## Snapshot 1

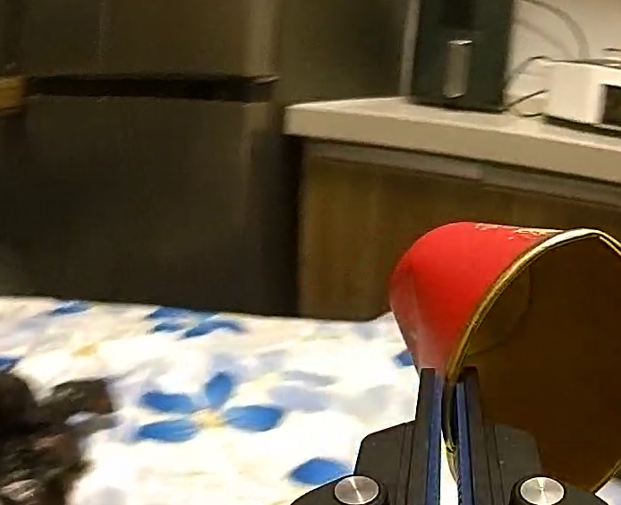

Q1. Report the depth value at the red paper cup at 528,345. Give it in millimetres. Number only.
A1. 164

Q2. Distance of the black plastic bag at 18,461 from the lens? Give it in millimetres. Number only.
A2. 238

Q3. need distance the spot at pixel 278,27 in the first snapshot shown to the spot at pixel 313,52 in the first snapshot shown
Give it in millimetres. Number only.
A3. 125

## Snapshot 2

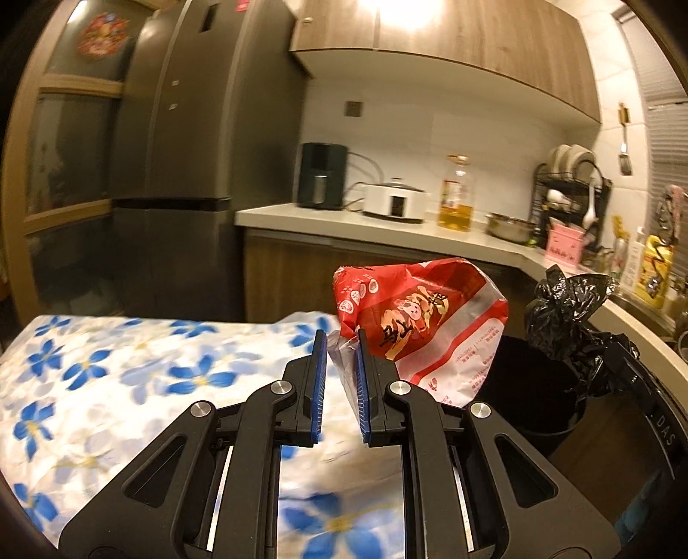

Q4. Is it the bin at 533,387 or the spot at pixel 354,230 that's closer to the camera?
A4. bin at 533,387

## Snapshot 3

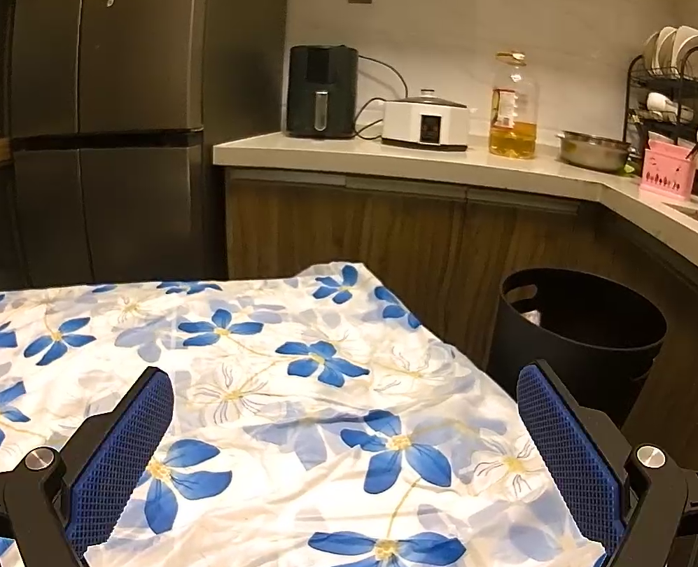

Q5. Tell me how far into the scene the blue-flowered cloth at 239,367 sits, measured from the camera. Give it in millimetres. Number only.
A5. 427

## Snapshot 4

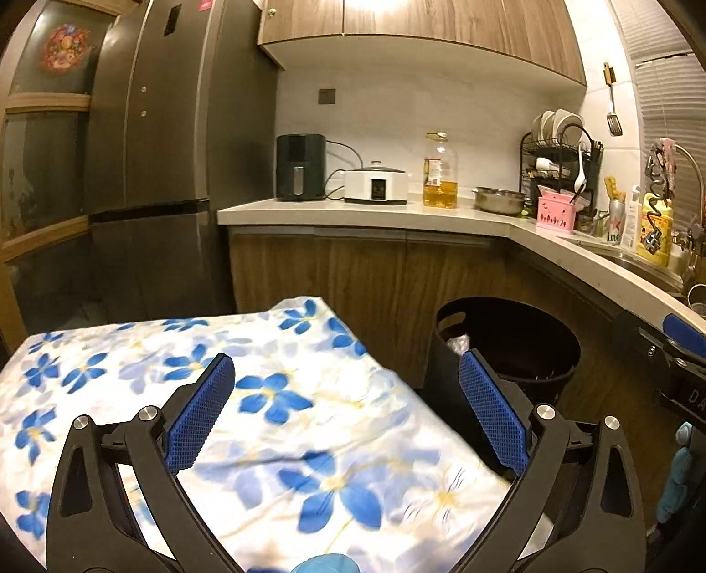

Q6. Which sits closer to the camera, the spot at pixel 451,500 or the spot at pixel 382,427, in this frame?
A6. spot at pixel 451,500

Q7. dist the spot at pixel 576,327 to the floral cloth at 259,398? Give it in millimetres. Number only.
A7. 616

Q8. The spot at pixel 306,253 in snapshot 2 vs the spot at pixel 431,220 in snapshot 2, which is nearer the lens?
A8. spot at pixel 306,253 in snapshot 2

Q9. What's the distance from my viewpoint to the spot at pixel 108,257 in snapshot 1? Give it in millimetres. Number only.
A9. 1106

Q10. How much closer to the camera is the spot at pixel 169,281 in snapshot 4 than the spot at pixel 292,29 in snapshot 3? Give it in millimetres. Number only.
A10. 524

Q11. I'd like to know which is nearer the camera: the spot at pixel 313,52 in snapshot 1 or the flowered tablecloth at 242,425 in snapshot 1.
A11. flowered tablecloth at 242,425 in snapshot 1

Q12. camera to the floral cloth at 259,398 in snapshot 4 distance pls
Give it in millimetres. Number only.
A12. 298

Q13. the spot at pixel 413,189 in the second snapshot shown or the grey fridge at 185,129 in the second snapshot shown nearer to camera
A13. grey fridge at 185,129 in the second snapshot shown

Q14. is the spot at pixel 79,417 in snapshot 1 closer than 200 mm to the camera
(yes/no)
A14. No

